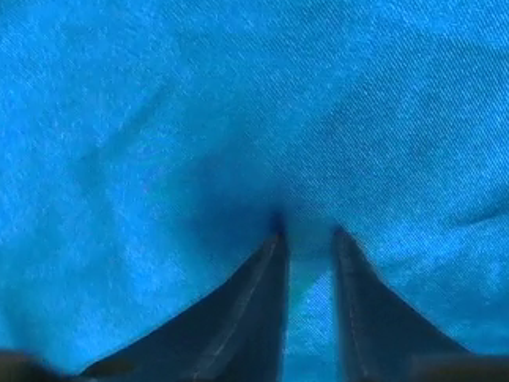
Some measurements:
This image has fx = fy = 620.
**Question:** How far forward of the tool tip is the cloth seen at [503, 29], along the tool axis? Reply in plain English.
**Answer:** Ignoring sideways offset, the cloth seen at [503, 29] is ahead of the fingertips along the gripper's pointing direction by 1.9 cm.

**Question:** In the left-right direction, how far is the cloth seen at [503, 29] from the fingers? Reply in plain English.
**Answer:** The horizontal offset in the image from the tool tip to the cloth seen at [503, 29] is 4.1 cm to the right.

